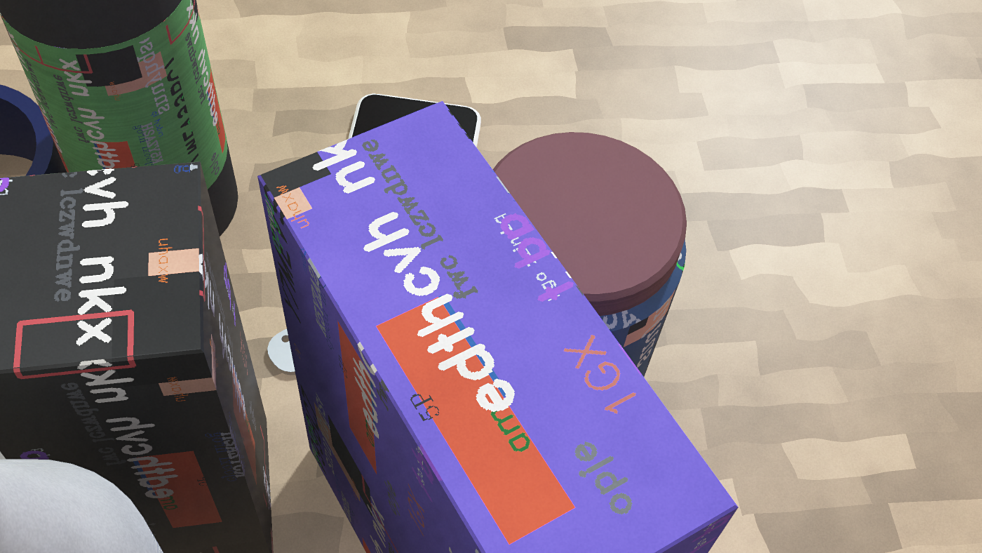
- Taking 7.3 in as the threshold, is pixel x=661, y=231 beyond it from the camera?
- yep
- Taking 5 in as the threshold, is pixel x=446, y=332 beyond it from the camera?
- yep
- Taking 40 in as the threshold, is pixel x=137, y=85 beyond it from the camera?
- nope
